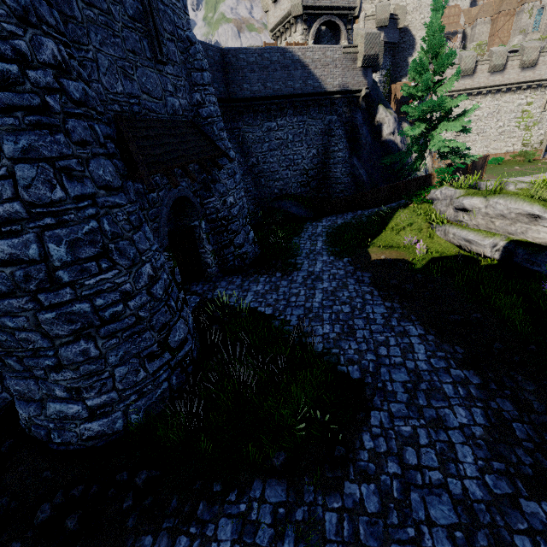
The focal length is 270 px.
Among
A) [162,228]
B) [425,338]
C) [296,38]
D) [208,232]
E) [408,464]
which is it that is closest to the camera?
[408,464]

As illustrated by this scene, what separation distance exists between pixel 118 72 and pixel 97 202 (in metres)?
4.28

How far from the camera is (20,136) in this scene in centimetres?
431

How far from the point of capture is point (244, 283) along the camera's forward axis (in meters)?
12.2

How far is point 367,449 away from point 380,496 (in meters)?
0.77

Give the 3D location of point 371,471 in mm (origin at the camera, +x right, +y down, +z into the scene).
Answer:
(1841, 3722, 5145)

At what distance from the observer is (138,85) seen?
7.74 m

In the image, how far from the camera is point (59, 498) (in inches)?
204

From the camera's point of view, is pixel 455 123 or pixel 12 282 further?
pixel 455 123

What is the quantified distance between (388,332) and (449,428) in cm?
298

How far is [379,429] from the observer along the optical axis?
5742mm

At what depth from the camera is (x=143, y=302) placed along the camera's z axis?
6.06 meters

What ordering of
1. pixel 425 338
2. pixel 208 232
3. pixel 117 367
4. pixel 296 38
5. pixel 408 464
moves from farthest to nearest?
pixel 296 38 → pixel 208 232 → pixel 425 338 → pixel 117 367 → pixel 408 464

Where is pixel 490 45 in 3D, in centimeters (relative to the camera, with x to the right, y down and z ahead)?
(4926, -5179, 6219)

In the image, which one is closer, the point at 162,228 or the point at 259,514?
the point at 259,514

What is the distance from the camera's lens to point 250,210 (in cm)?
1939

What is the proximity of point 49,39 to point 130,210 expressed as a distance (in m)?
2.99

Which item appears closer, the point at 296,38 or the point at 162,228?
the point at 162,228

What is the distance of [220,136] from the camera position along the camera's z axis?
12125 millimetres

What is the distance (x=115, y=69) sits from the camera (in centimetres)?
691

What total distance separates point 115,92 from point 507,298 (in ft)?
43.6

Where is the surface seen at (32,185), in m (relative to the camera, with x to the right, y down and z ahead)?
(-3.95, -1.45, 4.47)

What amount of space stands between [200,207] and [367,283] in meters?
7.55
